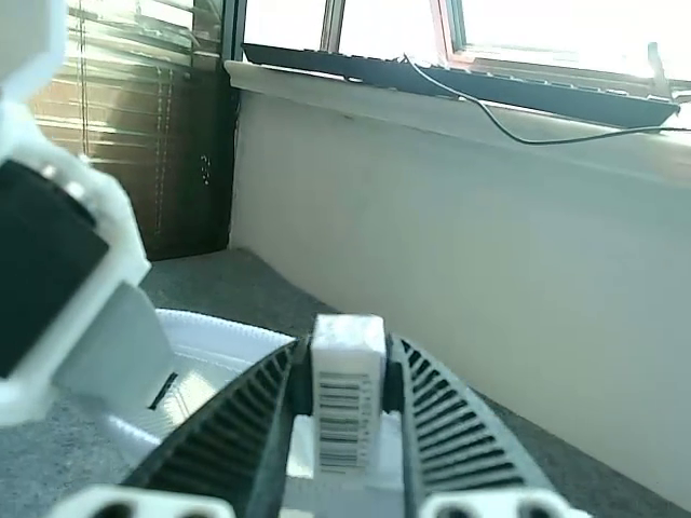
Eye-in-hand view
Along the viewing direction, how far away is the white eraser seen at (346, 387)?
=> Approximately 11.9 centimetres.
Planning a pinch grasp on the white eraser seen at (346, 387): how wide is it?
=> Roughly 1.7 centimetres.
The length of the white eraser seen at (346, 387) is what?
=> Approximately 4.1 centimetres.
